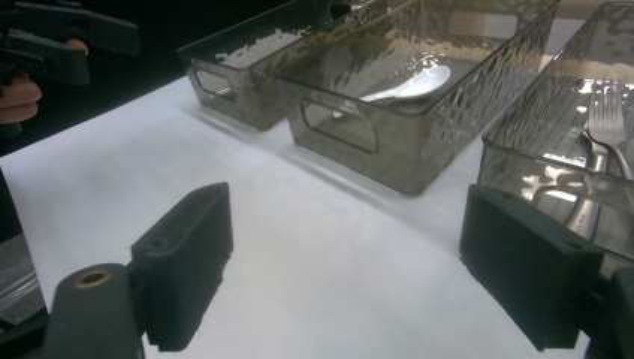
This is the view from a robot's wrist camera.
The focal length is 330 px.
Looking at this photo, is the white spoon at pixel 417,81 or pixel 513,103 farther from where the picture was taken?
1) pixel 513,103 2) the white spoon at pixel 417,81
2) the white spoon at pixel 417,81
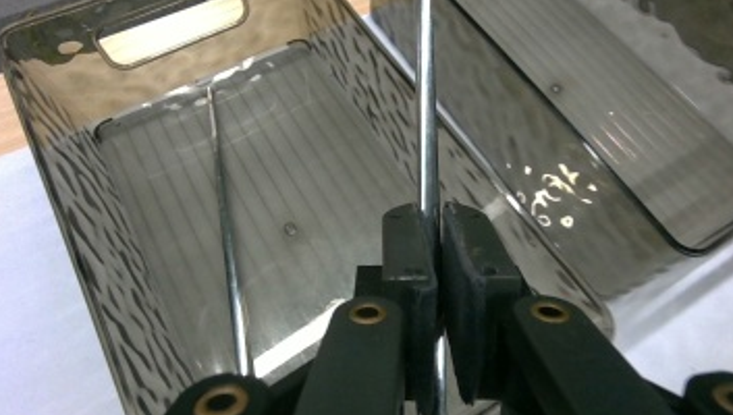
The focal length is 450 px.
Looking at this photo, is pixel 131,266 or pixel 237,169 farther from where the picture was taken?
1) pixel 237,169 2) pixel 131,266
1) pixel 237,169
